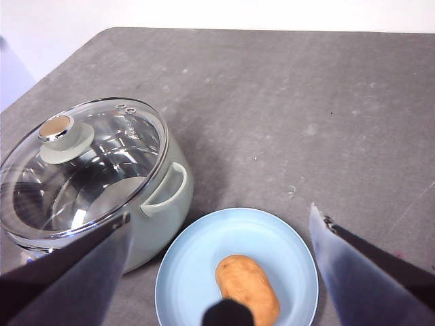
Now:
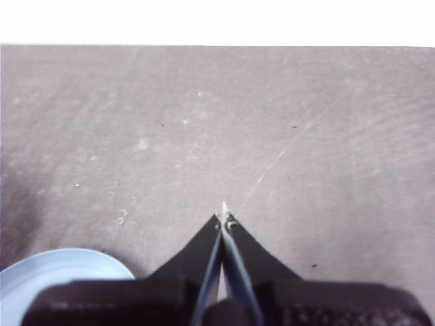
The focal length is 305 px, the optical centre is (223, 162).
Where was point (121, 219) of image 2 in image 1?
[291, 194]
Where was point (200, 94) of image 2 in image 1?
[372, 84]
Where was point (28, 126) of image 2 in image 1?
[217, 103]
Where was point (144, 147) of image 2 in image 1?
[312, 132]
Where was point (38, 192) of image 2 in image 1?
[225, 159]
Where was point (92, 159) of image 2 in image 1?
[267, 137]
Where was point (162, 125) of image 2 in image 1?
[331, 113]
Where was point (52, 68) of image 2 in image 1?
[234, 52]
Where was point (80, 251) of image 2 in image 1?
[261, 213]
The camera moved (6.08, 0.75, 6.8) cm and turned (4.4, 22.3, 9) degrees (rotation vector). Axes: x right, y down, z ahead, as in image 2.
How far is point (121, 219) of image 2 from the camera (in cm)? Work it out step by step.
In image 1: (291, 194)
Lens distortion: small
Corrected for the turn = (291, 194) rotated by (-4.4, -22.3, -9) degrees = (177, 216)
Disparity in x = 177 - 121 = 56 px
Pixels from centre = 177 - 223 = -46 px
Depth = (focal length * move right - pixels from centre * move ahead) / disparity = (305 * 6.08 - (-46) * 6.8) / 56 = (1854.4 - (-312.8)) / 56 = 2167.2 / 56 = 38.7 cm
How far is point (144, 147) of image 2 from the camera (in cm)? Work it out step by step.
In image 1: (312, 132)
Lens distortion: small
Corrected for the turn = (312, 132) rotated by (-4.4, -22.3, -9) degrees = (187, 152)
Disparity in x = 187 - 144 = 43 px
Pixels from centre = 187 - 223 = -36 px
Depth = (focal length * move right - pixels from centre * move ahead) / disparity = (305 * 6.08 - (-36) * 6.8) / 43 = (1854.4 - (-244.8)) / 43 = 2099.2 / 43 = 48.8 cm
